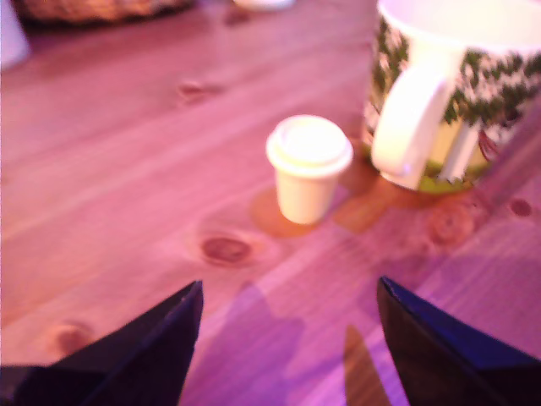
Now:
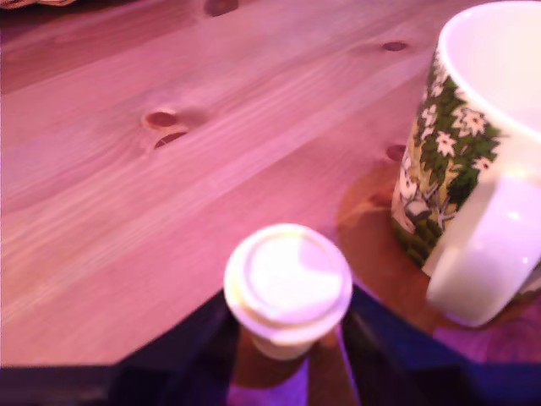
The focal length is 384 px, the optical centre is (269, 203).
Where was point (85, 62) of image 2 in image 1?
[132, 56]
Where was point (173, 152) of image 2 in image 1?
[200, 109]
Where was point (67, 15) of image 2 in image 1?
[115, 27]
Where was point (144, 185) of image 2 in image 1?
[179, 128]
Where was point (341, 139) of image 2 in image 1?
[327, 101]
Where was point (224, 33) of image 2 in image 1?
[238, 38]
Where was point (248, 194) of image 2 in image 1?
[255, 133]
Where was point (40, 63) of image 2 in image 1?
[98, 56]
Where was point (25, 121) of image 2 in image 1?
[89, 91]
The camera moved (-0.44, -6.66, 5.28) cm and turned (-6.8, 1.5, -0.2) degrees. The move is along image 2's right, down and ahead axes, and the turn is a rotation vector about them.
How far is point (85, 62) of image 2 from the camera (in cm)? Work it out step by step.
In image 1: (132, 56)
Lens distortion: small
Corrected for the turn = (132, 56) rotated by (6.8, -1.5, 0.2) degrees = (113, -1)
Parallax in y = -1 - 62 = -63 px
Pixels from centre = -1 - 203 = -204 px
Depth = (focal length × move down - pixels from centre × move ahead) / parallax = (384 × (-6.66) - (-204) × 5.28) / (-63) = (-2557.44 - (-1077.12)) / (-63) = -1480.32 / (-63) = 23.5 cm
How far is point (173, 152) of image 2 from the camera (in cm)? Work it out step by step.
In image 1: (200, 109)
Lens distortion: small
Corrected for the turn = (200, 109) rotated by (6.8, -1.5, 0.2) degrees = (187, 58)
Parallax in y = 58 - 152 = -94 px
Pixels from centre = 58 - 203 = -145 px
Depth = (focal length × move down - pixels from centre × move ahead) / parallax = (384 × (-6.66) - (-145) × 5.28) / (-94) = (-2557.44 - (-765.6)) / (-94) = -1791.84 / (-94) = 19.1 cm
